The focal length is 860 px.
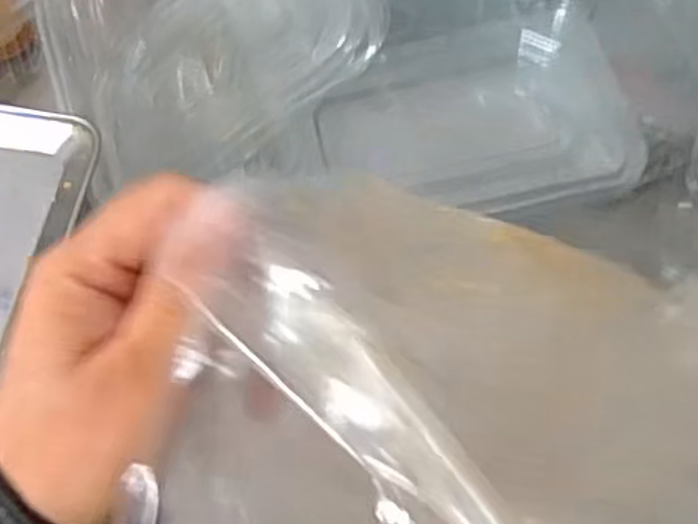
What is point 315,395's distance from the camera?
0.184 meters

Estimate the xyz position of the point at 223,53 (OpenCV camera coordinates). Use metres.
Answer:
(-0.088, -0.145, 0.584)

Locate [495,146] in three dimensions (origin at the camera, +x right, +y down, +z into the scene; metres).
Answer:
(0.099, -0.081, 0.617)

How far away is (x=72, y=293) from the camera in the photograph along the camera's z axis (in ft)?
0.680

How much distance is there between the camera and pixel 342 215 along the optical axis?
0.225 meters

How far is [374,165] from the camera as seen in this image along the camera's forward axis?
61.3 centimetres

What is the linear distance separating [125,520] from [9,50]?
52.8cm

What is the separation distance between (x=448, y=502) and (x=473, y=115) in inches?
18.88

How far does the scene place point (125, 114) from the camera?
23.09 inches

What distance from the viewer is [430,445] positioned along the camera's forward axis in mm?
185

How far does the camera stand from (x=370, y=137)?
62.5cm

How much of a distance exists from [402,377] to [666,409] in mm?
143

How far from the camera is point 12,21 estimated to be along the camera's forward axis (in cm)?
60.4

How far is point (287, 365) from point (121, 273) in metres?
0.054

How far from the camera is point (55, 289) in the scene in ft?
0.680

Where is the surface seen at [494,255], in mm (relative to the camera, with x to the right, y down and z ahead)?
(38, -2, 240)
